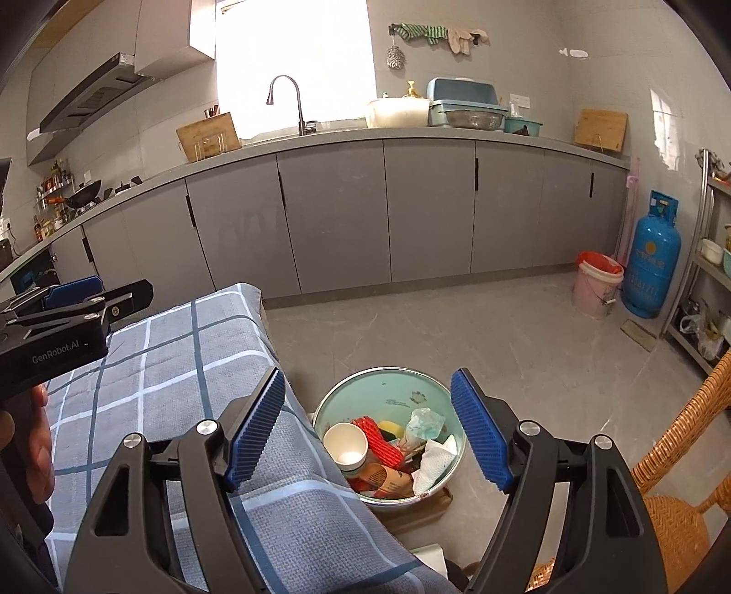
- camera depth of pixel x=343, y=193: 43 in
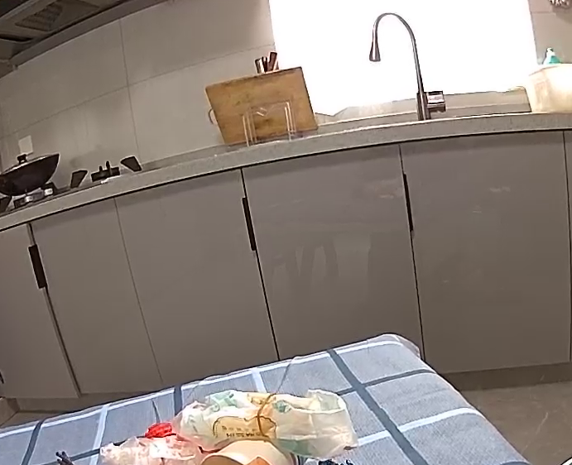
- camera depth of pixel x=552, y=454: 39 in
